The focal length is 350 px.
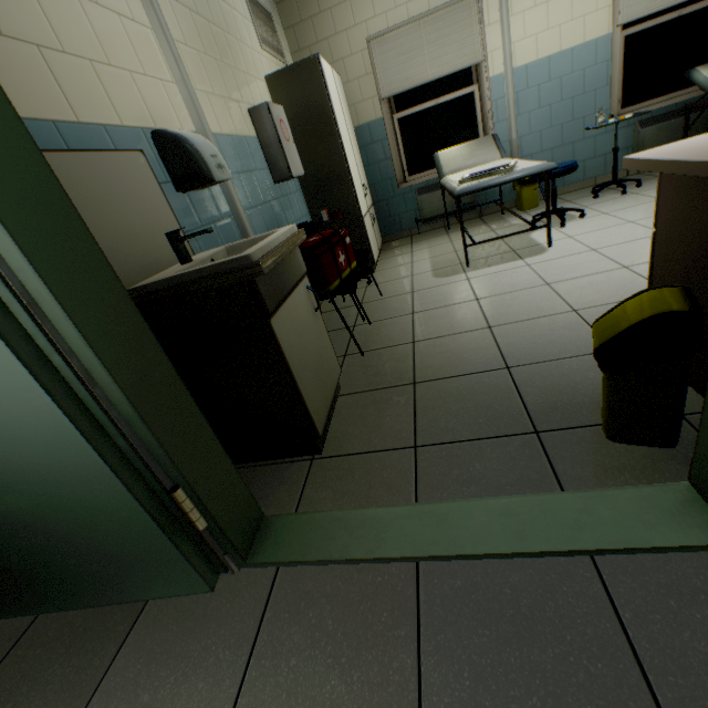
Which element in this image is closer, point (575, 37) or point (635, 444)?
point (635, 444)

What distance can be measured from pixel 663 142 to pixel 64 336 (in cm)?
628

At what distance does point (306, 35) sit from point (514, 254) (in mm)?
3856

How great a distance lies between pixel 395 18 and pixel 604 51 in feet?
8.13

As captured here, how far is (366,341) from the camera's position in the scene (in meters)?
2.67

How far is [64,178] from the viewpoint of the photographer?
129 cm

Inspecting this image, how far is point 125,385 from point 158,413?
132mm

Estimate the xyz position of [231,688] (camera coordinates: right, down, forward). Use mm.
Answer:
(-342, 935, 989)

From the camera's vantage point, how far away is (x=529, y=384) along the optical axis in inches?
67.7

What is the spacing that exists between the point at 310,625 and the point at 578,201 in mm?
5103

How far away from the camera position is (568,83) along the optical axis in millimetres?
4320

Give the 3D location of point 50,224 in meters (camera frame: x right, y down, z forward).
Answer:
(-0.72, -0.31, 0.84)

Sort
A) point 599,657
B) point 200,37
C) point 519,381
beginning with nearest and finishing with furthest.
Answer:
point 599,657
point 519,381
point 200,37

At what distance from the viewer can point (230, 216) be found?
2375mm

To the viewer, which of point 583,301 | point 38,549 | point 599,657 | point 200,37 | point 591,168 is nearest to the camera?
point 599,657

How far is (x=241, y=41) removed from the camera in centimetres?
311

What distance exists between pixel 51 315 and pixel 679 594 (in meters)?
1.69

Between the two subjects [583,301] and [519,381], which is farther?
[583,301]

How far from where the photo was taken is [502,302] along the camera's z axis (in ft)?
8.42

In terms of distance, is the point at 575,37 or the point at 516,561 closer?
the point at 516,561

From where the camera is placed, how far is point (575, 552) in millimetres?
1018

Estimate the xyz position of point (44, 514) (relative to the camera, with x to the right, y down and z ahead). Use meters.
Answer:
(-0.93, 0.48, 1.06)

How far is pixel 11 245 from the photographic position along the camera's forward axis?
30.3 inches
